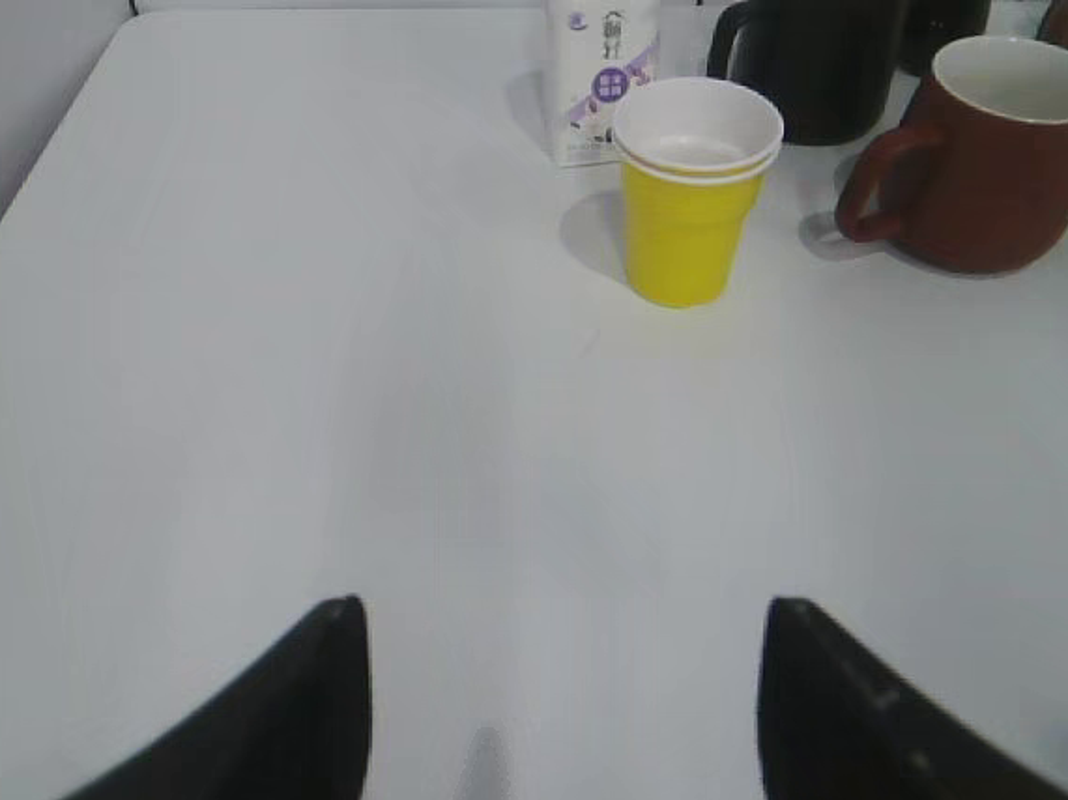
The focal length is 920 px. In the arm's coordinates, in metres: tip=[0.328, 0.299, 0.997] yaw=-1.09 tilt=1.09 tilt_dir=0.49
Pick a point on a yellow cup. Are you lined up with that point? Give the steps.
Yellow cup: pixel (700, 141)
Where the gripper would land if it went straight down: below the image
Offset right in the image ≈ 0.067 m
Offset up in the image ≈ 0.324 m
Image right, in the arm's axes = (cos(yaw), sin(yaw)) = (cos(-1.09), sin(-1.09)) = (0.462, -0.887)
Image up, in the arm's axes = (-sin(yaw), cos(yaw)) = (0.887, 0.462)
Move = offset right * image right + offset up * image up = 0.067 * (0.462, -0.887) + 0.324 * (0.887, 0.462) = (0.318, 0.090) m
New position = tip + move = (0.328, 0.299) + (0.318, 0.090) = (0.646, 0.389) m
Distance to move = sqrt(0.318^2 + 0.090^2) = 0.330 m
Lined up (within 0.02 m)? 0.330 >= 0.02, so no
